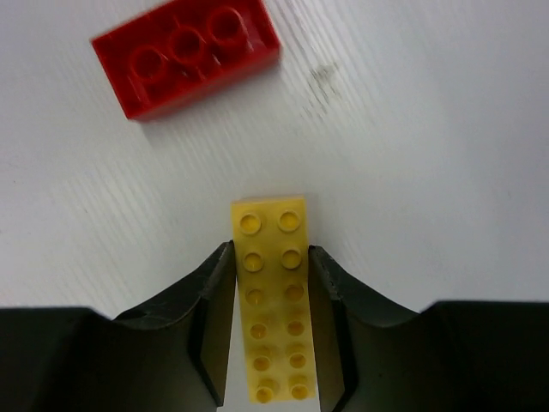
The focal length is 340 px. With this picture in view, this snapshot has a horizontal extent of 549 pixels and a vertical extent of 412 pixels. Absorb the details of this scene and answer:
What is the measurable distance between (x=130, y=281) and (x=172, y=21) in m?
0.115

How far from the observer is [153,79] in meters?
0.124

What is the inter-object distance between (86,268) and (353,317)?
0.140m

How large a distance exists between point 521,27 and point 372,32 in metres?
0.061

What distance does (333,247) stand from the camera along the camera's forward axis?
15.5cm

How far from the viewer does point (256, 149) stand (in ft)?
0.490

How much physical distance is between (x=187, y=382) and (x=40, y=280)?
0.436 feet

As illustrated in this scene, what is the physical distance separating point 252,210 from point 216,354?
0.182ft

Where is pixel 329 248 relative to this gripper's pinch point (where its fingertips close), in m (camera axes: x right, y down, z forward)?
(0.027, -0.001, 0.006)

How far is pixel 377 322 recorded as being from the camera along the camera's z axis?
6.4 centimetres

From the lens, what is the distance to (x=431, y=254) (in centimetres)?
15.4

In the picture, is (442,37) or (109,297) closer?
(442,37)

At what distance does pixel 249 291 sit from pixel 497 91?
5.32 inches

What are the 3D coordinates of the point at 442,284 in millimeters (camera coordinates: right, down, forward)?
(79, 37, 156)

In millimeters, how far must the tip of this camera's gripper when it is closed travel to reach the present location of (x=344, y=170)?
48

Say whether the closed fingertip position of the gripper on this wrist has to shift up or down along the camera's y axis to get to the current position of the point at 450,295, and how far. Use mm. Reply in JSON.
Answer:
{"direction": "down", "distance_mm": 22}

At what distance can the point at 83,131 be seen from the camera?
0.494 feet

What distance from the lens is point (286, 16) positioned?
0.461 ft

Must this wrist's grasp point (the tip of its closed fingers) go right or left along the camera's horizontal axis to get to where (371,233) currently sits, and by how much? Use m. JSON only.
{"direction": "right", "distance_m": 0.045}

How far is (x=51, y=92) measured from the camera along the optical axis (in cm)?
14.8

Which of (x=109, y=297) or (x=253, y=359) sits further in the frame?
(x=109, y=297)

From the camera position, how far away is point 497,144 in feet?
0.479

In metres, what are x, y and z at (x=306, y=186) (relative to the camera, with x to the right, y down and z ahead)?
(0.016, -0.008, 0.151)

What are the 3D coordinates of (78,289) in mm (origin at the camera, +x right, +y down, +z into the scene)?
(-94, 41, 162)
